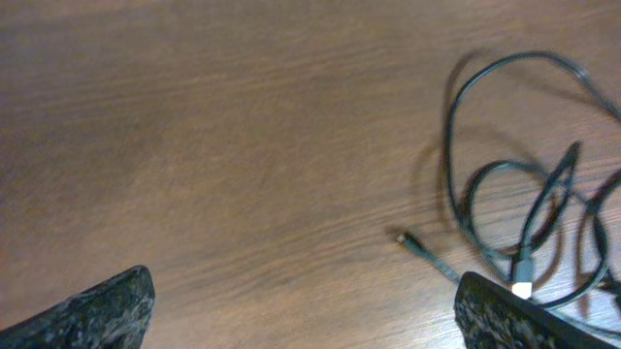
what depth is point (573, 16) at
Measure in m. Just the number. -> 0.322
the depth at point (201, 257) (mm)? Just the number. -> 259
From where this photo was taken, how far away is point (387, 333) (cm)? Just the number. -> 26.0
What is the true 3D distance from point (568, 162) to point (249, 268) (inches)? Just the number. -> 12.2
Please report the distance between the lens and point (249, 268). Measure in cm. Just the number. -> 26.0
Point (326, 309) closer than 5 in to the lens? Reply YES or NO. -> NO
